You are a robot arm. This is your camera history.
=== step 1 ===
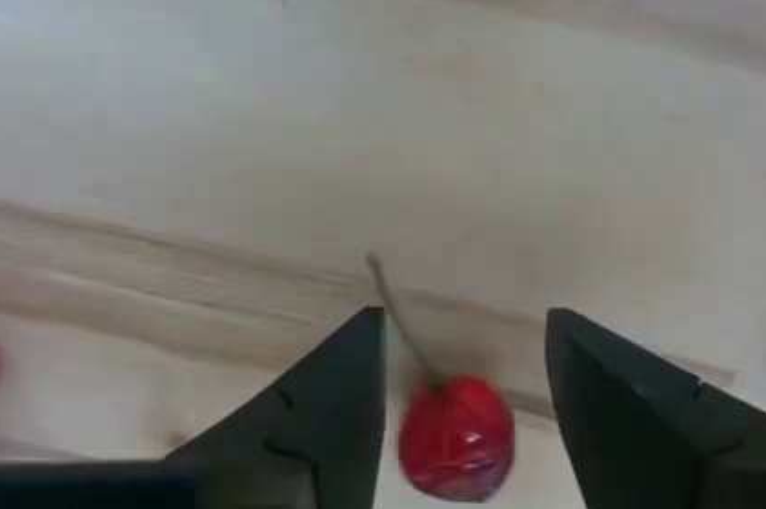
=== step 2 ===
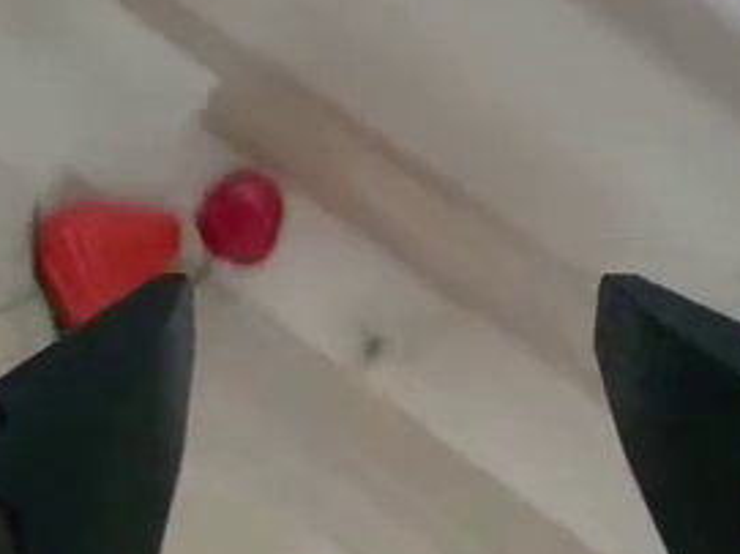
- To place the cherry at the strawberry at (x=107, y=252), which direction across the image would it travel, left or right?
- left
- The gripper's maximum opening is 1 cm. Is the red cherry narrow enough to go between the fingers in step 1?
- no
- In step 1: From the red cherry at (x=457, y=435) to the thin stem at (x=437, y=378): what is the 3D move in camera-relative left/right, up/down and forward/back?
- 0.3 cm left, 0.7 cm up, 1.5 cm forward
